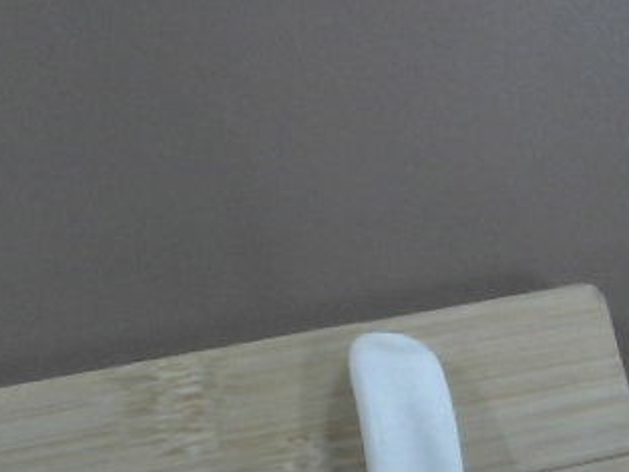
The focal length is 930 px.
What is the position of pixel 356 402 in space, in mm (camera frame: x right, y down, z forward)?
(8, 30, 166)

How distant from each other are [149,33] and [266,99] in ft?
0.10

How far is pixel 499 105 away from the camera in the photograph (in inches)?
8.30

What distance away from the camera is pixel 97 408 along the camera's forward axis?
0.581ft

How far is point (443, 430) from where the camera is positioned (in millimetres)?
160

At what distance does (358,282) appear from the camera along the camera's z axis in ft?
0.65

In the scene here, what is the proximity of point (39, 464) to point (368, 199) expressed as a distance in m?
0.09

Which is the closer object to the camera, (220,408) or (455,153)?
(220,408)

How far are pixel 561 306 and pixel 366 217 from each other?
4.6 cm

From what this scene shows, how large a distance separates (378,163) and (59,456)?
0.09m

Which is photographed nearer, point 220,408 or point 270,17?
point 220,408

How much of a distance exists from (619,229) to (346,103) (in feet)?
0.22

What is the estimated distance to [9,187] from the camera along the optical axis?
0.21 meters

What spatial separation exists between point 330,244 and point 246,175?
0.079ft

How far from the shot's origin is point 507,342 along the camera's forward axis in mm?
180

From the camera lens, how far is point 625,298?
198mm

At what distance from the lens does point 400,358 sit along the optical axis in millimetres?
167

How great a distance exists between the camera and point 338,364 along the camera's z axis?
7.06 inches

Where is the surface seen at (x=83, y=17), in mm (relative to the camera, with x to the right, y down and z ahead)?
(-53, -50, 217)

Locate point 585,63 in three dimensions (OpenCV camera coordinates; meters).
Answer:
(0.063, -0.040, 0.214)

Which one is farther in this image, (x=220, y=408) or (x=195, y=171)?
(x=195, y=171)
